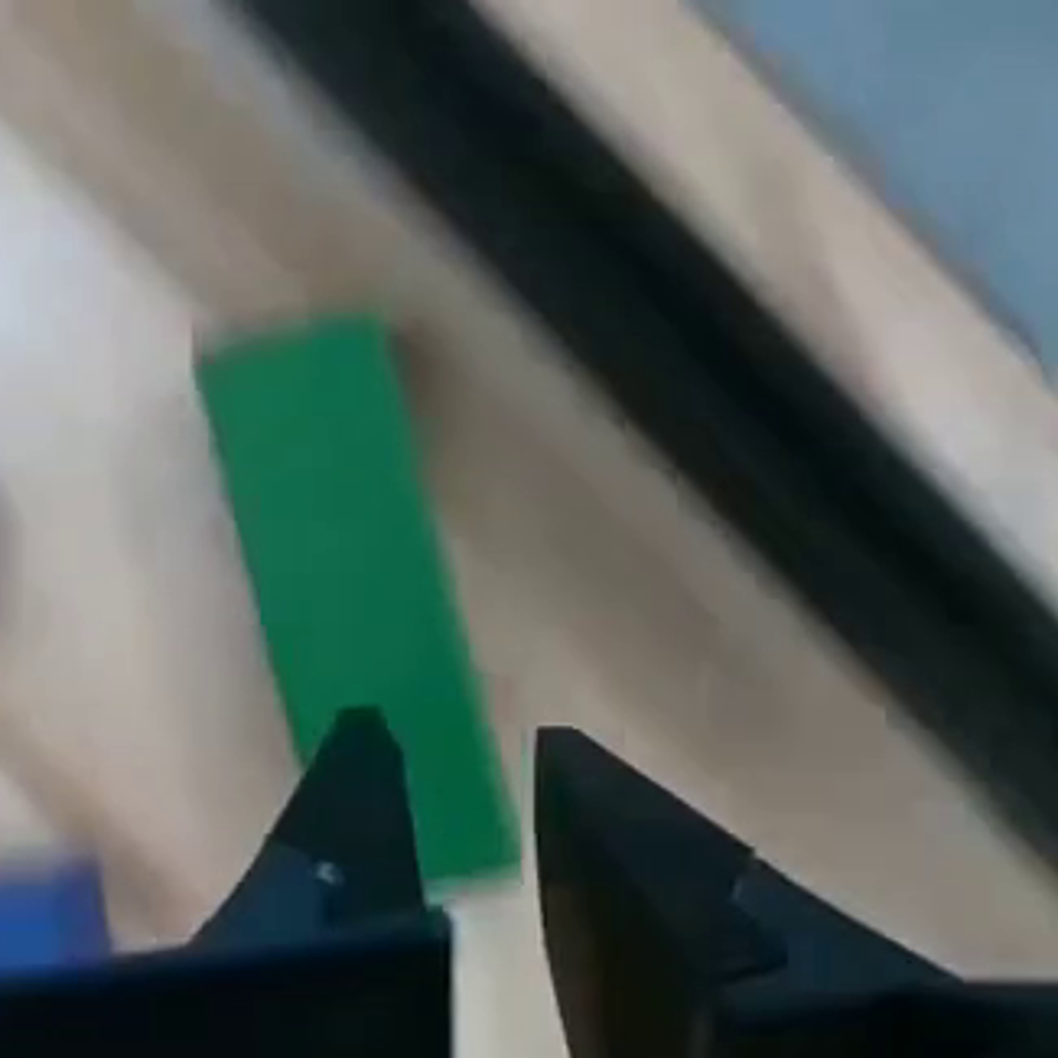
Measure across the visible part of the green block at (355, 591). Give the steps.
True size ≈ 6.9 cm
Opposite edges: (288, 331), (432, 886)
Size in pixels = sqrt((432 - 288)^2 + (886 - 331)^2) = 573 px
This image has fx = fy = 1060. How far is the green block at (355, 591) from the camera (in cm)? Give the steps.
Distance = focal length * true size / size in pixels = 1060 * 6.9 / 573 = 12.8 cm
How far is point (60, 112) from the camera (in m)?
0.144
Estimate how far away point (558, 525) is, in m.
0.142
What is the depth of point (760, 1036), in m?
0.052
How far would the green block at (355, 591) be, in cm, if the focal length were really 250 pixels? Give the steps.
Distance = focal length * true size / size in pixels = 250 * 6.9 / 573 = 3.0 cm
